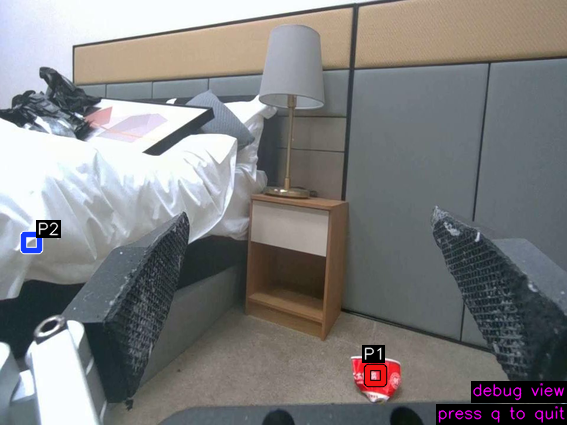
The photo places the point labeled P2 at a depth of 50 centimetres.
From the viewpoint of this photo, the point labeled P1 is 83 centimetres away.
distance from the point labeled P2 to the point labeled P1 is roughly 85 centimetres
